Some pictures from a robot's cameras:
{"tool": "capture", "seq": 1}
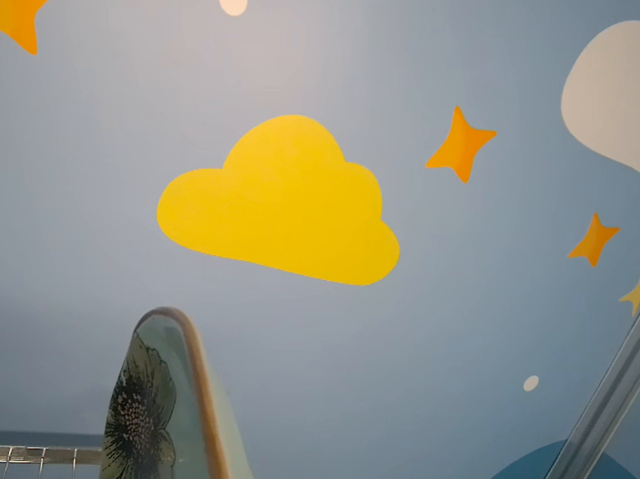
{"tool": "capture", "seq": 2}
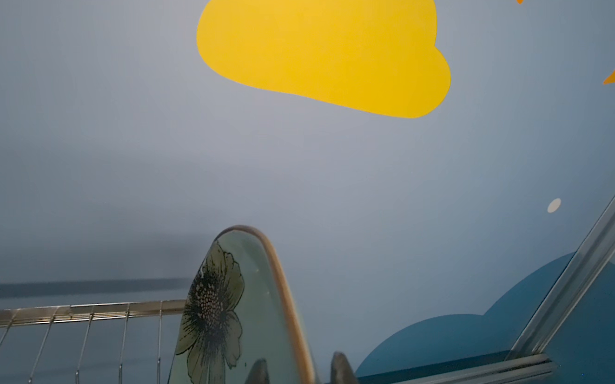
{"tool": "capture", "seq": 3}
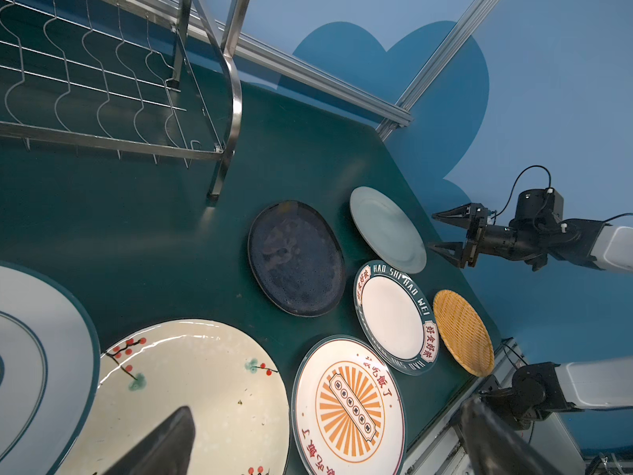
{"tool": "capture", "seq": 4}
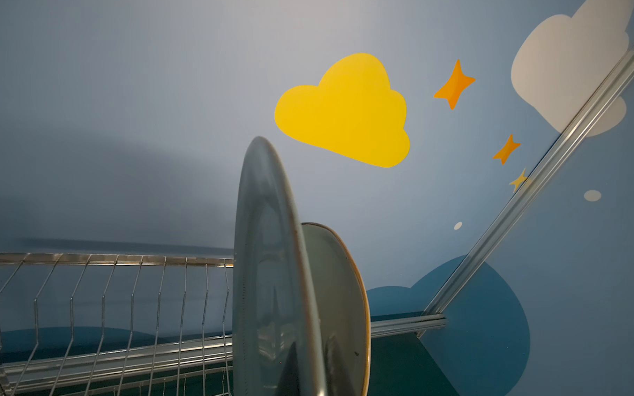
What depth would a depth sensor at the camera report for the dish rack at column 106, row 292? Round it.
35 cm
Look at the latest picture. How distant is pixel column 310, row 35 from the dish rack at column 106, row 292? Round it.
45 cm
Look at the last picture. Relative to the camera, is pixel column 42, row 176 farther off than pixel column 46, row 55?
yes
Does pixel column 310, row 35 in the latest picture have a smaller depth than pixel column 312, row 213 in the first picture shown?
yes
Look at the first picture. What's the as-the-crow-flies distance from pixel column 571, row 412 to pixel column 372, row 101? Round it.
59 cm
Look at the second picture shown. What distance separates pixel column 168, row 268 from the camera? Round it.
32 cm
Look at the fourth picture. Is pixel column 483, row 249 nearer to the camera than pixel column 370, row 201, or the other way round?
pixel column 370, row 201
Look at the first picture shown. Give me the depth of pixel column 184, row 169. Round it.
36 cm
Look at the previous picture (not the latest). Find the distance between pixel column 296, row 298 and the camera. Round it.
37 cm
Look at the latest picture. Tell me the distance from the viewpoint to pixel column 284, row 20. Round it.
28 cm
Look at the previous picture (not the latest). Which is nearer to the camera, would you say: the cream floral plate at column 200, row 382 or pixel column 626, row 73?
the cream floral plate at column 200, row 382
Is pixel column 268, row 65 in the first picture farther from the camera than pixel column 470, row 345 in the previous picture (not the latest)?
no
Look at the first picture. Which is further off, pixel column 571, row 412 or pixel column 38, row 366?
pixel column 571, row 412
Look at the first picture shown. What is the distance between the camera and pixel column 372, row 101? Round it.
42 cm
